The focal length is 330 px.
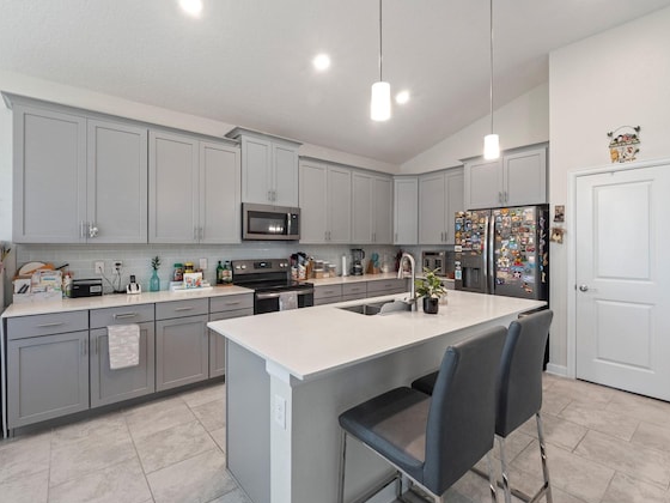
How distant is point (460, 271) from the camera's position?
416 cm

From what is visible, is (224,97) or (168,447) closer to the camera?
(168,447)

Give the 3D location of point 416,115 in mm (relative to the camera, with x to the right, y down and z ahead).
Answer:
(1110, -1834, 4407)

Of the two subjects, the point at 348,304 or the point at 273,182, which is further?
the point at 273,182

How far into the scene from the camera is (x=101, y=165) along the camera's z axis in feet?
9.19

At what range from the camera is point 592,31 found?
3.13 metres

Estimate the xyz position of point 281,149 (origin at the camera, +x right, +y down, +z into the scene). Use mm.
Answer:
(-632, -1221, 3912)

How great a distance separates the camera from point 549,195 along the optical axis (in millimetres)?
3549

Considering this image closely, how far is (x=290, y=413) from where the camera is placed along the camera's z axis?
1336 mm

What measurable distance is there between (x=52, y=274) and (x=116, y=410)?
124 centimetres

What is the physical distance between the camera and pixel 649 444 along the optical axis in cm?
224

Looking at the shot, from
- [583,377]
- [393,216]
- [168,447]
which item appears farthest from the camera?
[393,216]

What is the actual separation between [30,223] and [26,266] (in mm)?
423

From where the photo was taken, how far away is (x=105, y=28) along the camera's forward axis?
2461mm

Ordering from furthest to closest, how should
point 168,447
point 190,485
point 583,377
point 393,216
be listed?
point 393,216 → point 583,377 → point 168,447 → point 190,485

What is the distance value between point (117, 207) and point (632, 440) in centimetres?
439

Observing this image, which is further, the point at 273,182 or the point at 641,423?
the point at 273,182

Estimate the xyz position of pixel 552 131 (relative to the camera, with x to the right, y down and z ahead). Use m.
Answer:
(2.31, -1.28, 3.46)

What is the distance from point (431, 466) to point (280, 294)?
8.50 ft

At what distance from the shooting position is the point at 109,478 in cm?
195

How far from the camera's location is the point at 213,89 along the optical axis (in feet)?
10.8

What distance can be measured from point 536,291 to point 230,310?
318 centimetres

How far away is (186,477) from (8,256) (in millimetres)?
2299
